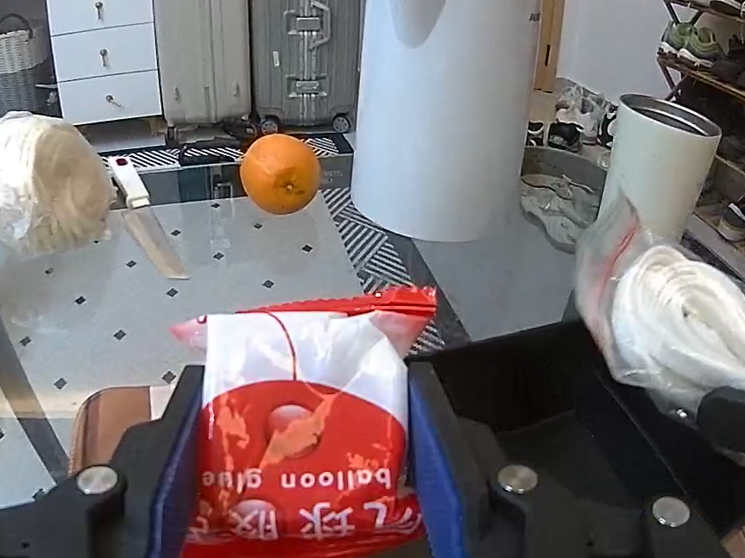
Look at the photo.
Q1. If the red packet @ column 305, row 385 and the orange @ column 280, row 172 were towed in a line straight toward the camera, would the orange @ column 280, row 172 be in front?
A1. No

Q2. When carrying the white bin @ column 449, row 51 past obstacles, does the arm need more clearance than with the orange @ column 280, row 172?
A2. Yes

